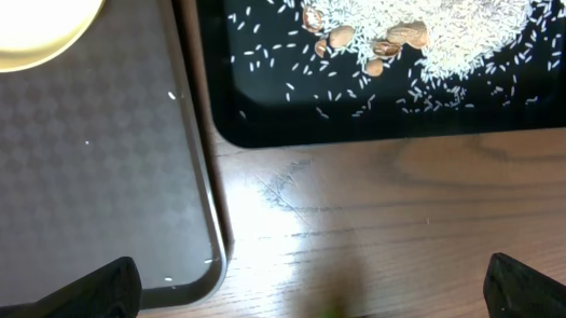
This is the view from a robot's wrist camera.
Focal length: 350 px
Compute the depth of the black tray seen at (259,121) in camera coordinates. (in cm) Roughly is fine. Around 27 centimeters
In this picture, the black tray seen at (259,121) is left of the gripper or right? Left
